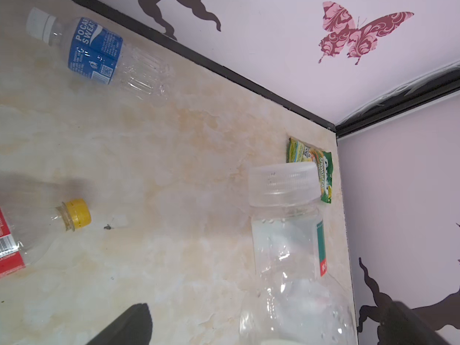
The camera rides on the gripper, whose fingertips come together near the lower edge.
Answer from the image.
> lateral offset of the yellow cap at pixel (78, 208) from the gripper fingers in inches? Format: JSON Positive means right.
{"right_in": -7.9}
> In this picture, the white cap at pixel (41, 20) is left of the gripper or right? Format: JSON
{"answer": "left"}
